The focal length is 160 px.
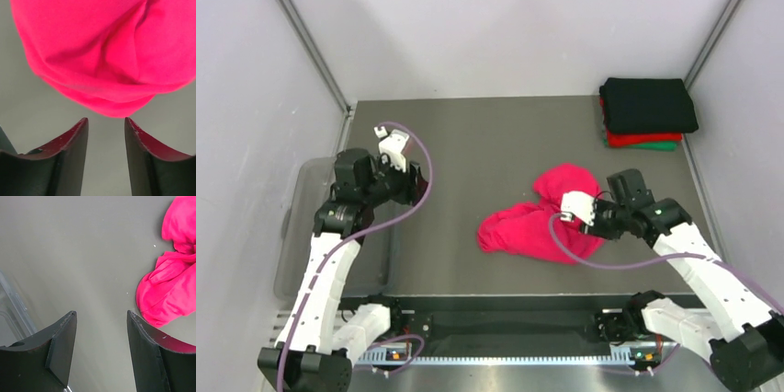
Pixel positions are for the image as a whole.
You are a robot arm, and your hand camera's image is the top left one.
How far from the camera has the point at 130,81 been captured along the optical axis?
25.0 centimetres

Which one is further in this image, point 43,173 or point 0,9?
point 0,9

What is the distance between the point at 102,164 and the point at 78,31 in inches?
10.14

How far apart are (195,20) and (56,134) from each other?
29.8 centimetres

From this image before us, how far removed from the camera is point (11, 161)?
0.124 ft

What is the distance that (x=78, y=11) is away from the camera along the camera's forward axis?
0.206 meters

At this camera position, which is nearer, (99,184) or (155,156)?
(155,156)

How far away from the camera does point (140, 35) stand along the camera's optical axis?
9.01 inches

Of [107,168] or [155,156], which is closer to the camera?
[155,156]

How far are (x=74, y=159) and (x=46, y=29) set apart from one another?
0.177m

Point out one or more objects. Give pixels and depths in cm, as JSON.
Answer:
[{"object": "pink cloth", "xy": [114, 53], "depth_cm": 22.9}]

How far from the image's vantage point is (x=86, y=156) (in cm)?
31.3

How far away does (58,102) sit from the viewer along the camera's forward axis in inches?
10.28

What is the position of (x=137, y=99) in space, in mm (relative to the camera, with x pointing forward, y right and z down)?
(278, 70, 3)

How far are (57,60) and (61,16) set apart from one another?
5.4 centimetres

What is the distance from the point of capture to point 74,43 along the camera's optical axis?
0.219 m

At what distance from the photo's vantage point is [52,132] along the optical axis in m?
0.278

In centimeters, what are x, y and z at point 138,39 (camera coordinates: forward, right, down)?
(23.0, 6.0, -8.5)
